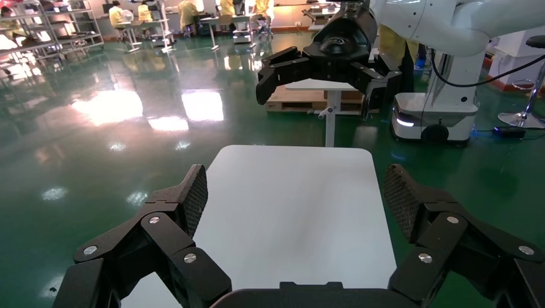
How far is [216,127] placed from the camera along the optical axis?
2.499 metres

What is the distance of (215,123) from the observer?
2559 mm

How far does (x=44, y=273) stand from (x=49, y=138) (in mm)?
1494

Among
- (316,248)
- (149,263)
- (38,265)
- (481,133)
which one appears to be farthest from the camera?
(481,133)

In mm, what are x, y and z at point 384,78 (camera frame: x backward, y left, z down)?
(-273, -108, -77)

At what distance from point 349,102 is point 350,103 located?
1.05 inches

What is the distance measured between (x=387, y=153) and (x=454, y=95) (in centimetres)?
52.0

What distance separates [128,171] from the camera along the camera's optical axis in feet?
6.549

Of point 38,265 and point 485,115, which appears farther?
point 485,115

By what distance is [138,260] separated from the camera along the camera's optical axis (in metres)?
0.100

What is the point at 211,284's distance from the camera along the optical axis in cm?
7.8

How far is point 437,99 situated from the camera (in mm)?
1720

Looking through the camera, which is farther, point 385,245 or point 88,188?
point 88,188

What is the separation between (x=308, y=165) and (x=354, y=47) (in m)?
0.604

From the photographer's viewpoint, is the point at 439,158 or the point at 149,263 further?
the point at 439,158

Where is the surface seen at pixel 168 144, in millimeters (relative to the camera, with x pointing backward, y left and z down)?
(-2267, 854, -103)

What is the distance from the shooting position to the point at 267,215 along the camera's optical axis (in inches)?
28.82

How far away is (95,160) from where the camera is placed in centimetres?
210.8

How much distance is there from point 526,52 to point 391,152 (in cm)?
141.9

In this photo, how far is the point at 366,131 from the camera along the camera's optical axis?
6.674 ft

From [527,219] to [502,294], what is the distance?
1.692m

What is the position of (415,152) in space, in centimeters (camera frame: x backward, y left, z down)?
(-179.7, -91.8, -3.2)

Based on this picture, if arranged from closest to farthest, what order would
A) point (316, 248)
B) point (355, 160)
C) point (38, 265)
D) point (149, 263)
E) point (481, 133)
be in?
point (149, 263) < point (316, 248) < point (355, 160) < point (38, 265) < point (481, 133)
